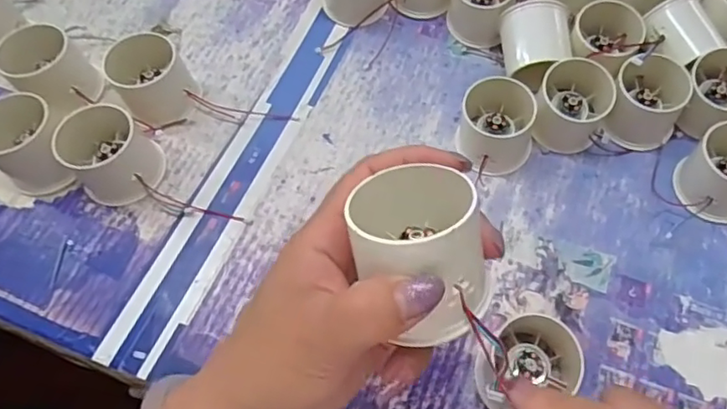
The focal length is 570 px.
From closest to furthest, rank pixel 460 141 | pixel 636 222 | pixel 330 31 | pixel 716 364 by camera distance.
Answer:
pixel 716 364 < pixel 636 222 < pixel 460 141 < pixel 330 31

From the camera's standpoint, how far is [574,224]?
0.390 meters

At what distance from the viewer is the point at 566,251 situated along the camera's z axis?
38.3cm

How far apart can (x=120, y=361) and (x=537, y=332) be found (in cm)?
25.9

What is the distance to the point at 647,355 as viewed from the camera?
1.145 feet

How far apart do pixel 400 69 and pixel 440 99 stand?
43 mm

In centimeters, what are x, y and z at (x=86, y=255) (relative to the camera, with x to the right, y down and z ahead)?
(-18.5, 3.3, 41.5)

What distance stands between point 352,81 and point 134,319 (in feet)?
0.751

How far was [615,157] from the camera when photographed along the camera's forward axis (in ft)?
1.338

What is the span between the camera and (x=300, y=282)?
23.3 centimetres

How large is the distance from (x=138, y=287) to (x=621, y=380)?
0.317 m

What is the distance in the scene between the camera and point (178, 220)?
42.1cm

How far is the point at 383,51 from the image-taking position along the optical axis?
463 mm

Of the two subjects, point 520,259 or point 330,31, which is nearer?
point 520,259

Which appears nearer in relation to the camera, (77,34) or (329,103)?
(329,103)

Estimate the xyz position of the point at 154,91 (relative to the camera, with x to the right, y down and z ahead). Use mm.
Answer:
(-156, -86, 446)

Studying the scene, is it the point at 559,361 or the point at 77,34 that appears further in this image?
the point at 77,34

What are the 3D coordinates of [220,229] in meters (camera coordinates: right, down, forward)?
(-0.098, 0.016, 0.415)

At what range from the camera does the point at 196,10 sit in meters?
0.502

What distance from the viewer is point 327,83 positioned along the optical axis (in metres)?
0.458

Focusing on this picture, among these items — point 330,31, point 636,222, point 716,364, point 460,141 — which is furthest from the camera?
point 330,31

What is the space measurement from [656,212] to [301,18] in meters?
0.326

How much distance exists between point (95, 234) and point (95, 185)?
37mm
